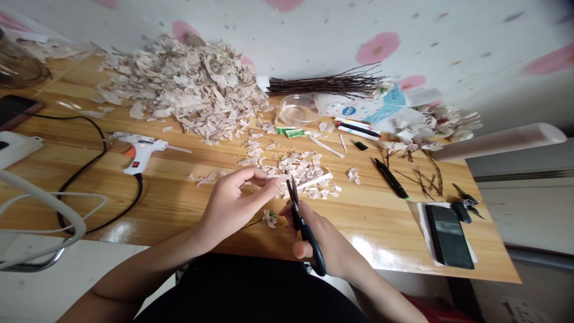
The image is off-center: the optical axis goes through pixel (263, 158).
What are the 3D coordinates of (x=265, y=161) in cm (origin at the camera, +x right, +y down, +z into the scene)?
(0.4, 1.0, 34.5)

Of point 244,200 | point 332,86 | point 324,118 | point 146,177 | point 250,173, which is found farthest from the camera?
point 324,118

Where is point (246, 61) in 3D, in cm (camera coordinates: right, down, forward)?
(-4.8, -35.4, 38.7)

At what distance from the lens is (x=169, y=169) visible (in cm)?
31.1

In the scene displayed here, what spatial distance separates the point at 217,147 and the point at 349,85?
38.8cm

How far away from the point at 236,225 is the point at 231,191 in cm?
4.6

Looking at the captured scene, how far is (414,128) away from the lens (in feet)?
1.386

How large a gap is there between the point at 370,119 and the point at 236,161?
0.426m

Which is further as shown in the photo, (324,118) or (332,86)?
(324,118)

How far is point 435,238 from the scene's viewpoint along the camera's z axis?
33.3 cm

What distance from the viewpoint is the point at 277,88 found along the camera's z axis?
0.422 m

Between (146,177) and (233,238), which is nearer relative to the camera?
(233,238)

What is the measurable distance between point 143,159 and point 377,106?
0.575 metres

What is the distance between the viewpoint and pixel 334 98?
371 mm

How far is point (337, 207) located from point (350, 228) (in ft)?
0.197

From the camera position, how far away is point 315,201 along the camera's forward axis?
0.323 metres

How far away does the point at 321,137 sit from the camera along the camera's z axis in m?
0.399

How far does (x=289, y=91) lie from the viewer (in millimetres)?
408

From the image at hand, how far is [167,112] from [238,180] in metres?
0.323

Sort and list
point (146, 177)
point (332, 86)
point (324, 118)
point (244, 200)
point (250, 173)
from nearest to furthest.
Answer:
point (244, 200) → point (250, 173) → point (146, 177) → point (332, 86) → point (324, 118)

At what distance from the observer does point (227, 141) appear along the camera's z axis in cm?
35.4

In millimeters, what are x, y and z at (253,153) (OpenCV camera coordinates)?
(-27, -18, 349)

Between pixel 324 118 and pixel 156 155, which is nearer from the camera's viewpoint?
pixel 156 155
